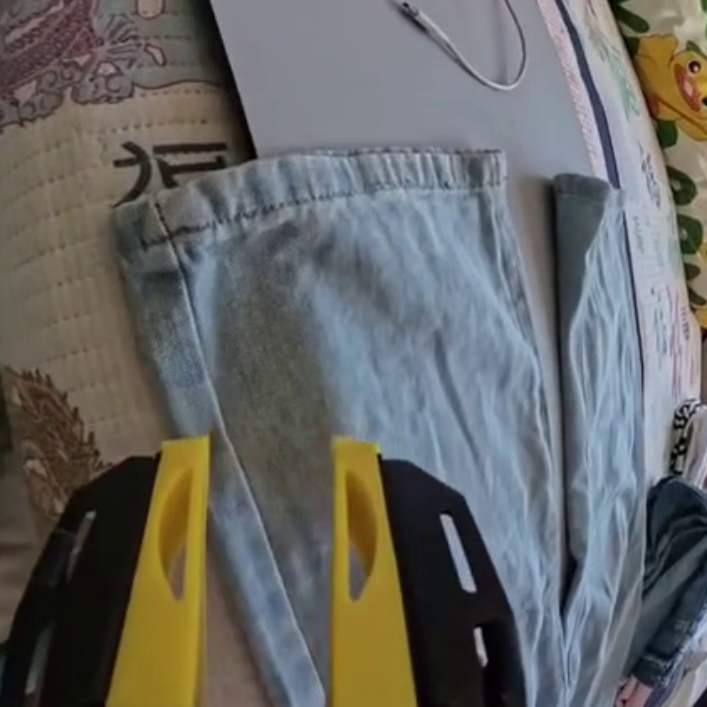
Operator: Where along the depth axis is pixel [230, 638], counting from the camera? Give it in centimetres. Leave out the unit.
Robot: 18.1
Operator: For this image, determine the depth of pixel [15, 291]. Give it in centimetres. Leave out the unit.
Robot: 16.9
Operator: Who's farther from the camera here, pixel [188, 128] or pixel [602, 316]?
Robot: pixel [602, 316]
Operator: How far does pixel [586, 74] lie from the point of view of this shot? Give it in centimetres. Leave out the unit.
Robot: 56.9
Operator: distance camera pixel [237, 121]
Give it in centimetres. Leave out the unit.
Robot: 19.3
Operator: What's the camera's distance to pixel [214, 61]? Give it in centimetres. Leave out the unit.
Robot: 18.5
